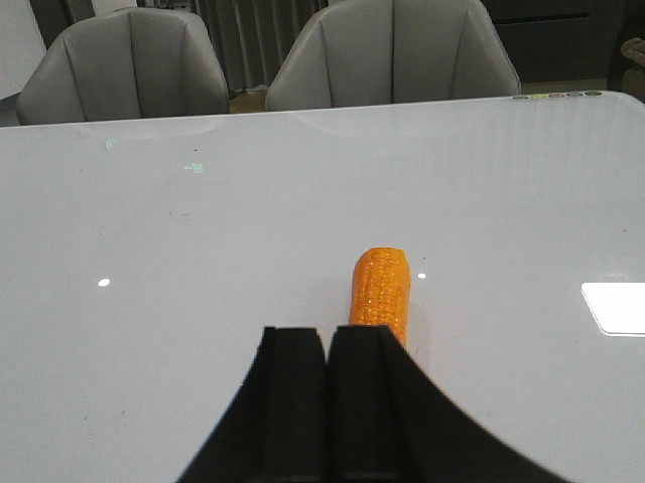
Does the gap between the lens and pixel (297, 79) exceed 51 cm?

Yes.

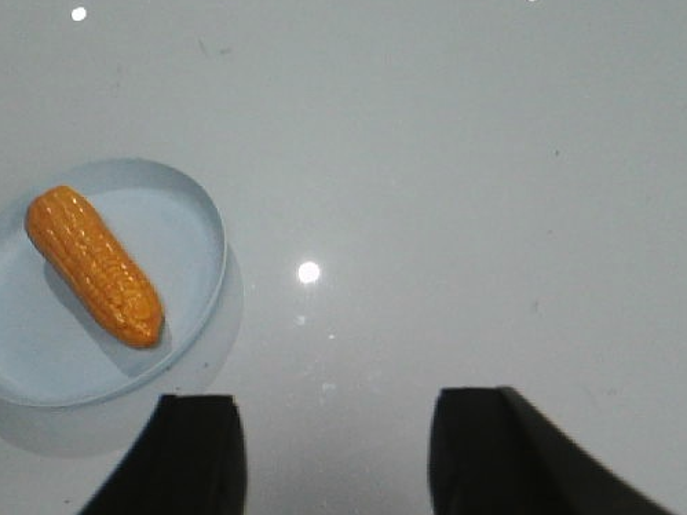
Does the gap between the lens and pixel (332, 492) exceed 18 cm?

Yes.

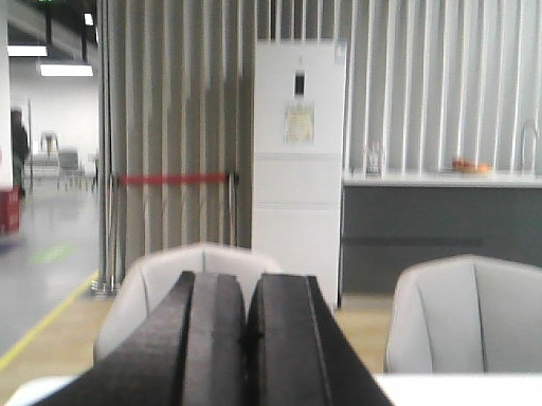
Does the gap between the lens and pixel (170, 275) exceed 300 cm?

No.

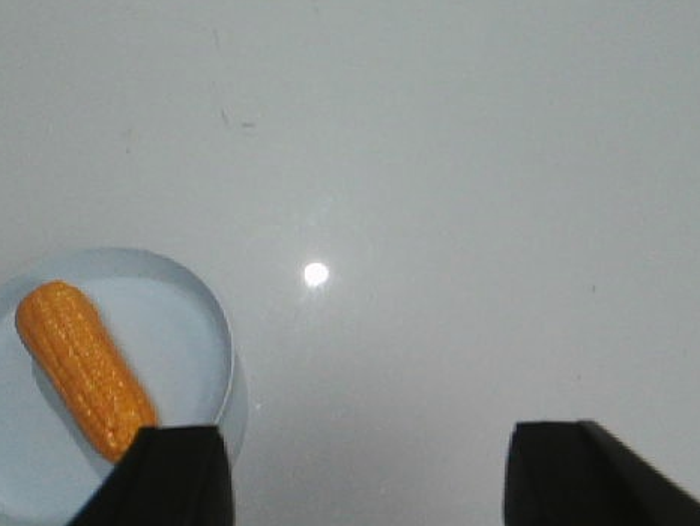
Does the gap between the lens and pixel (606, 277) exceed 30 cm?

Yes.

